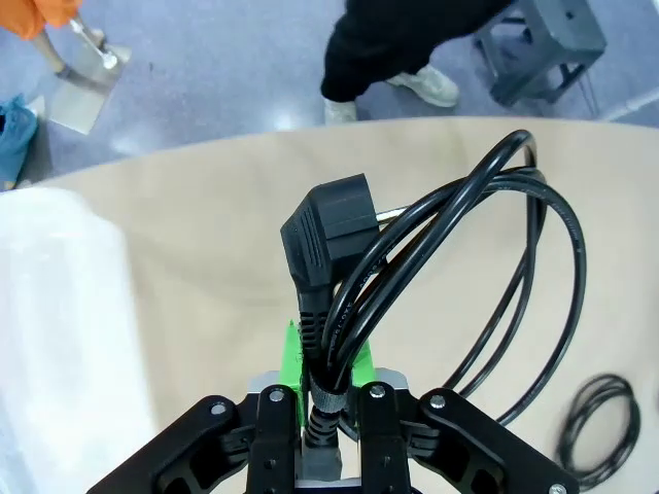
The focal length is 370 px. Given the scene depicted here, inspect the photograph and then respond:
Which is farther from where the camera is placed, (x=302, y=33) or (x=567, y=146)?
(x=302, y=33)

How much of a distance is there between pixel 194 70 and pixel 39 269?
115.9cm

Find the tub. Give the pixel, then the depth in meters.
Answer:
(51, 340), 0.329 meters

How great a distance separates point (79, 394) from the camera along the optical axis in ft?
1.082

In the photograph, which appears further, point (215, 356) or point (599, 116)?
point (599, 116)

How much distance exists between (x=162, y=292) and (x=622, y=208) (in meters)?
0.518

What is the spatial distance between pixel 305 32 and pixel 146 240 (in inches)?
48.12

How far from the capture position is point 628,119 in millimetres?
1240

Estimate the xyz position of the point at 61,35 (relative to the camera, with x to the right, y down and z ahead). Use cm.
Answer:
(-124.4, -102.6, 120.4)

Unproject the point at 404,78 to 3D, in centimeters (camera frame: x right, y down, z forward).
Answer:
(25.1, -57.8, 111.9)

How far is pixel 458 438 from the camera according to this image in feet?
0.291

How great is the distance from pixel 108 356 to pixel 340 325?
0.318 meters

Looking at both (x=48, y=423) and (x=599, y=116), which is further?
(x=599, y=116)

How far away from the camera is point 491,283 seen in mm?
342

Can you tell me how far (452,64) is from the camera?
120.8 cm

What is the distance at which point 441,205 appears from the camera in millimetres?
118

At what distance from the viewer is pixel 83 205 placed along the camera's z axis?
1.083 ft

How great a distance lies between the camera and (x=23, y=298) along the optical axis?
1.071 ft
